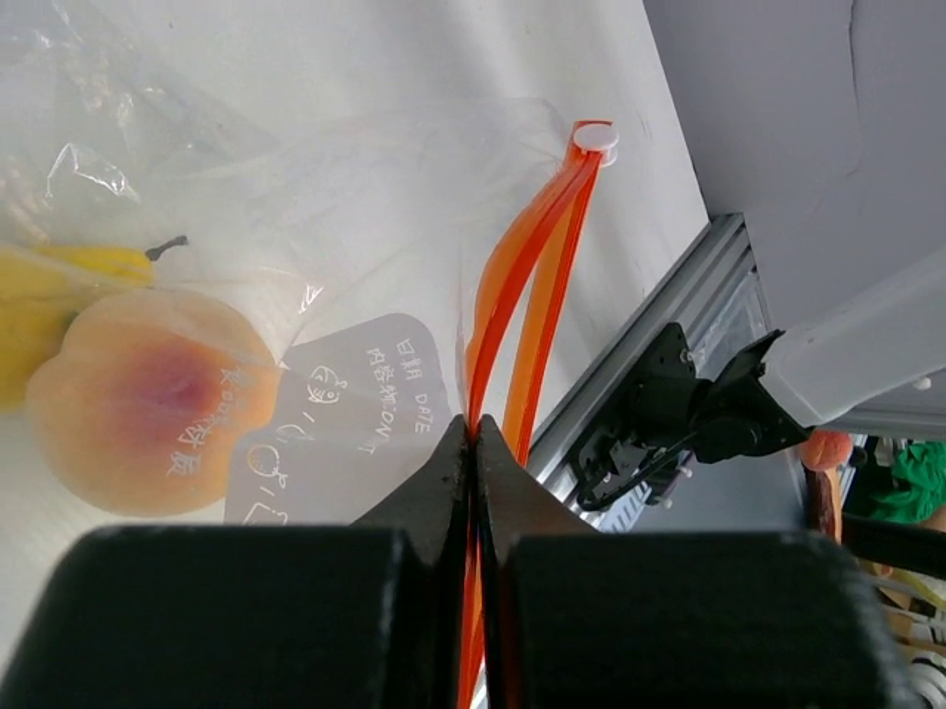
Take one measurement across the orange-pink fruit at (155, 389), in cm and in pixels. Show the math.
Actual size ≈ 10.1 cm
Edges: (89, 501), (210, 298)
Apparent size = sqrt((210 - 89)^2 + (501 - 298)^2) = 236 px
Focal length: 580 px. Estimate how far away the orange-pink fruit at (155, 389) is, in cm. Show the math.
Depth = focal length * actual size / apparent size = 580 * 10.1 / 236 = 24.8 cm
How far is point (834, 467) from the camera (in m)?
0.805
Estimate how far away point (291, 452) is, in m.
0.314
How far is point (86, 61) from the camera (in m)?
0.246
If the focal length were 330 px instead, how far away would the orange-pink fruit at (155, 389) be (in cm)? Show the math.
Depth = focal length * actual size / apparent size = 330 * 10.1 / 236 = 14.1 cm
